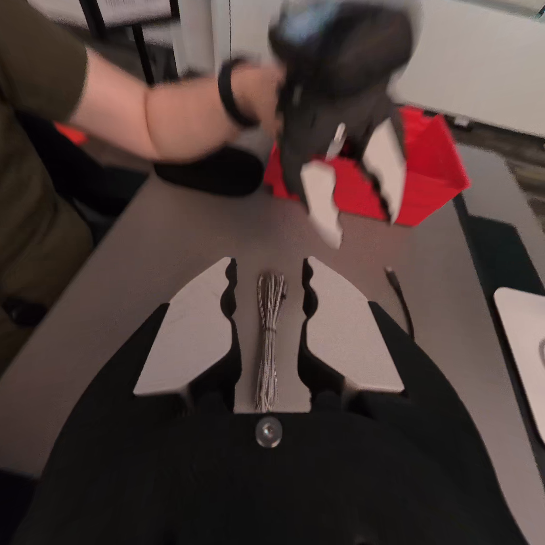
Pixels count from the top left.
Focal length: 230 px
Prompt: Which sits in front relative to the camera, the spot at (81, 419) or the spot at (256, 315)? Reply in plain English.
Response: the spot at (81, 419)

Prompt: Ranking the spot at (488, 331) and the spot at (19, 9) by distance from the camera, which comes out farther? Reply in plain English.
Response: The spot at (488, 331) is further.

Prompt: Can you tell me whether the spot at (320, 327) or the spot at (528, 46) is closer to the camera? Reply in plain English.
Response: The nearer one is the spot at (320, 327).

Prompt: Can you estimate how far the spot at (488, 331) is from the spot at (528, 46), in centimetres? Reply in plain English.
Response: Close to 305.6 centimeters.

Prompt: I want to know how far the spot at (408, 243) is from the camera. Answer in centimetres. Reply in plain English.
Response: 39.5 centimeters, roughly.

